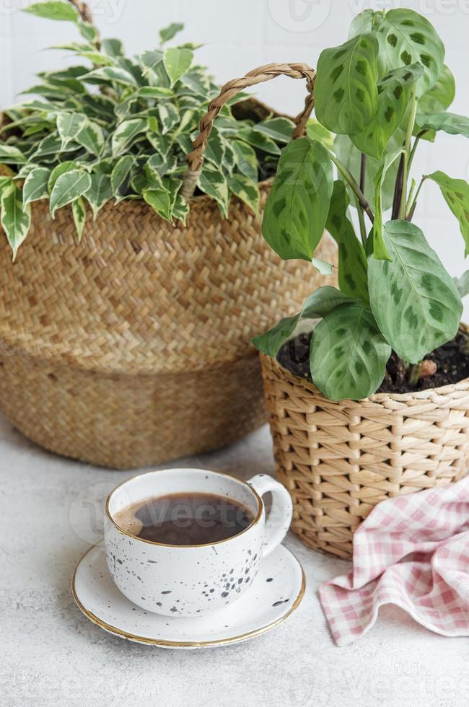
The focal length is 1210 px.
- Compare the point at (37,326) with the gold rim on saucer at (184,642): which one is closer to the camera? Use a full sentence.
- Of the gold rim on saucer at (184,642) and the point at (37,326), the one nearer the lens is the gold rim on saucer at (184,642).
- In this picture, how far from the camera is the white ceramic cup at (193,563) (millimetres)? No need to be exact. Use a full sentence.
- The distance from the camera to the white ceramic cup at (193,563) is 761 mm.
- Distance of the black coffee in cup at (185,519) from the lens (millimetres)? No need to be exact. Use a full sentence.
- The depth at the black coffee in cup at (185,519) is 809 mm.
- distance camera the braided basket handle at (233,91)
Answer in millimetres. No need to be exact. Use a full sentence.
- The braided basket handle at (233,91) appears at a camera distance of 804 mm.
- does the camera sit more than 420 mm from the point at (180,600)
(Y/N)
- Y.
- Estimate the camera's range to the patterned green leaf at (413,294). Answer in millimetres. No need to be exact. Use a full sentence.
- The depth at the patterned green leaf at (413,294) is 771 mm.
- depth from camera for the white saucer at (201,630)
Answer in millimetres. No need to be exact. Use a full sentence.
- The camera sees the white saucer at (201,630) at a depth of 783 mm.
